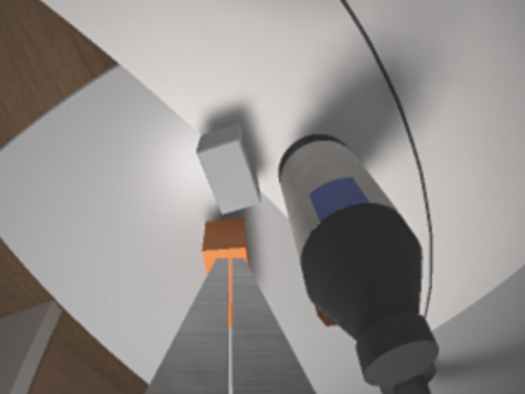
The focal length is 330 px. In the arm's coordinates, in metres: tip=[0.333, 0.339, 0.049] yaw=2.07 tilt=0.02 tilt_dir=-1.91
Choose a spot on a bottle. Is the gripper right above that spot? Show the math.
Bottle: pixel (357, 258)
Where the gripper would land: (232, 119)
Offset right in the picture: about 0.049 m
Offset up in the picture: about -0.017 m
Picture right, in the arm's axes = (cos(yaw), sin(yaw)) = (cos(2.07), sin(2.07)) = (-0.479, 0.878)
Picture up, in the arm's axes = (-sin(yaw), cos(yaw)) = (-0.878, -0.479)
Move = offset right * picture right + offset up * picture up = 0.049 * (-0.479, 0.878) + (-0.017) * (-0.878, -0.479) = (-0.009, 0.051) m
Target = tip + move = (0.333, 0.339) + (-0.009, 0.051) = (0.324, 0.390) m
Length of the move = sqrt((-0.009)^2 + 0.051^2) = 0.052 m
Lined up (within 0.02 m)? 0.052 >= 0.02, so no
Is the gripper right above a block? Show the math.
Block: pixel (229, 169)
Where the gripper would land: (232, 119)
Offset right in the picture: about -0.002 m
Offset up in the picture: about -0.022 m
Picture right, in the arm's axes = (cos(yaw), sin(yaw)) = (cos(2.07), sin(2.07)) = (-0.479, 0.878)
Picture up, in the arm's axes = (-sin(yaw), cos(yaw)) = (-0.878, -0.479)
Move = offset right * picture right + offset up * picture up = -0.002 * (-0.479, 0.878) + (-0.022) * (-0.878, -0.479) = (0.020, 0.009) m
Target = tip + move = (0.333, 0.339) + (0.020, 0.009) = (0.353, 0.348) m
Length of the move = sqrt(0.020^2 + 0.009^2) = 0.022 m
Lined up (within 0.02 m)? 0.022 >= 0.02, so no
